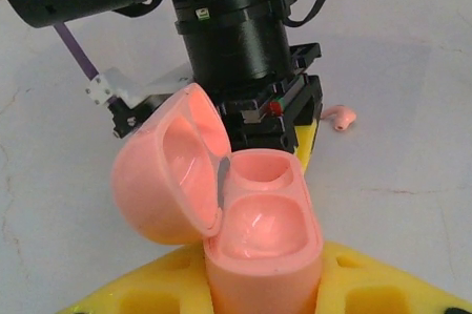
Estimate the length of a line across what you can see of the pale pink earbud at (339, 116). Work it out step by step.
Physical size ≈ 2.3 cm
Opposite edges: (329, 108), (350, 124)
Size in the image = sqrt((350 - 329)^2 + (124 - 108)^2) = 26 px
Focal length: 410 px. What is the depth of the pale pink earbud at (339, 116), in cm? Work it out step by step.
Depth = focal length * physical size / size in the image = 410 * 2.3 / 26 = 36.3 cm
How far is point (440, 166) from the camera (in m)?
0.31
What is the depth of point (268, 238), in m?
0.07
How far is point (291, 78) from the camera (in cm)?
22.8
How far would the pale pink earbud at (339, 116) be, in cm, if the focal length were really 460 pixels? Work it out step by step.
Depth = focal length * physical size / size in the image = 460 * 2.3 / 26 = 40.7 cm
